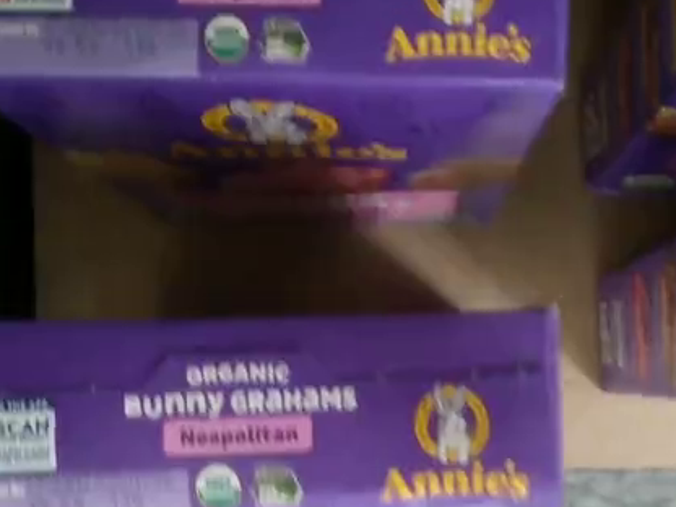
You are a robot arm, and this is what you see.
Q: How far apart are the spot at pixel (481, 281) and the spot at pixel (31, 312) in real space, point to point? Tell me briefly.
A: Around 19.0 centimetres.
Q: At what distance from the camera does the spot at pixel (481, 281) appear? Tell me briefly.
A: 40.9 centimetres.
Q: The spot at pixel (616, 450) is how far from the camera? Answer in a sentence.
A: The depth is 39.7 centimetres.
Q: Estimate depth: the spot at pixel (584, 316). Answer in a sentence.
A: The camera is 40.3 centimetres from the spot at pixel (584, 316).
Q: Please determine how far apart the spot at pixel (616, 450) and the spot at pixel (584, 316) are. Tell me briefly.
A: Estimated: 5.7 centimetres.
